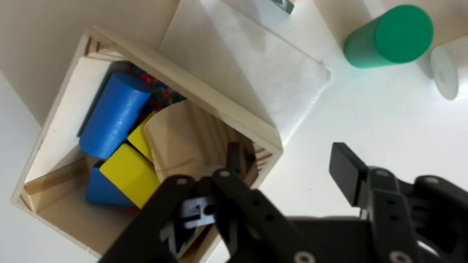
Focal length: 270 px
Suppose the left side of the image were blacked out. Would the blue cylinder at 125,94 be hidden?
yes
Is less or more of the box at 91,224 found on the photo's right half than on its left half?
less
